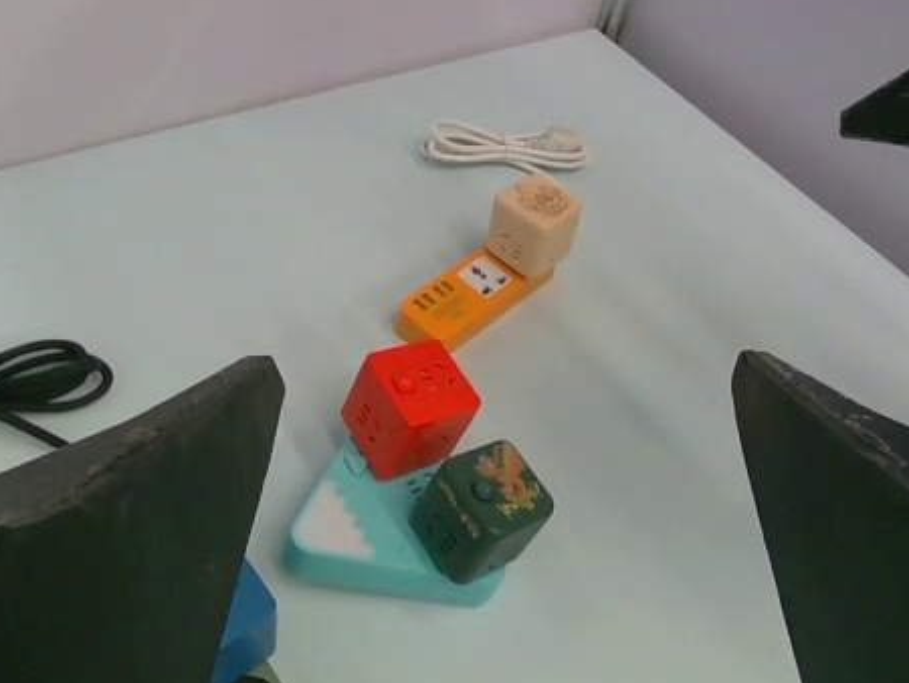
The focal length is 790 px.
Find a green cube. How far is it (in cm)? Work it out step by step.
Pixel: (485, 506)
Edge pixels: (425, 546), (534, 473)
Size in pixels = sqrt((534 - 425)^2 + (546 - 473)^2) = 131 px
True size: about 7.8 cm
Depth = focal length * true size / size in pixels = 790 * 7.8 / 131 = 47.0 cm
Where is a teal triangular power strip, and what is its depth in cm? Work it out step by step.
Pixel: (354, 542)
Edge pixels: (386, 595), (417, 471)
Size in pixels = sqrt((417 - 386)^2 + (595 - 471)^2) = 128 px
True size: about 7.7 cm
Depth = focal length * true size / size in pixels = 790 * 7.7 / 128 = 47.5 cm
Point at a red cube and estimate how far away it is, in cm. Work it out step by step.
Pixel: (413, 405)
Edge pixels: (354, 439), (461, 373)
Size in pixels = sqrt((461 - 354)^2 + (439 - 373)^2) = 126 px
True size: about 8.1 cm
Depth = focal length * true size / size in pixels = 790 * 8.1 / 126 = 50.8 cm
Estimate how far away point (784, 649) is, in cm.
52.7
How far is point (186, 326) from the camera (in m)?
0.595
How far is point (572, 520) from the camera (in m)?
0.557
